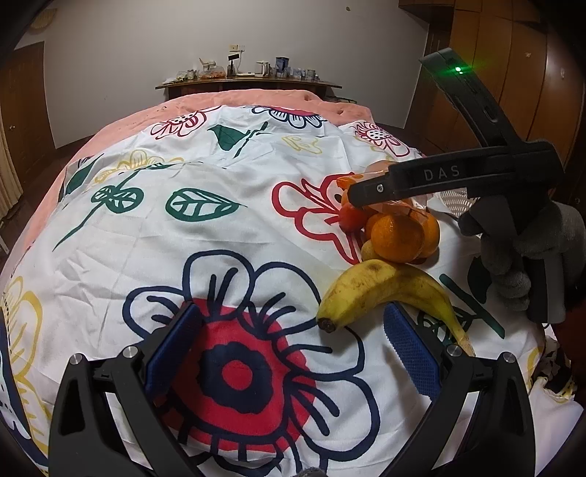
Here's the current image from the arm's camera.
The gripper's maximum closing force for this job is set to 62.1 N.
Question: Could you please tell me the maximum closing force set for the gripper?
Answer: 62.1 N

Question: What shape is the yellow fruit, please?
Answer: It is long and curved.

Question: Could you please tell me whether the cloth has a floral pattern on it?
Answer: Yes, the cloth is printed with flowers.

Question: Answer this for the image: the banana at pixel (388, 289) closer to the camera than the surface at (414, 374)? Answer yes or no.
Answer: No.

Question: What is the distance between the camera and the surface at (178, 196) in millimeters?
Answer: ~157 mm.

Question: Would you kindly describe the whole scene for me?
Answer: A white cloth with colourful flowers and leaves covers a large surface, with several pieces of fruit resting on it at the right. A gloved hand holds a black device beside the fruit, and black gripper jaws with blue pads reach in from the bottom. In the background, a wooden table with various items stands against a plain wall.

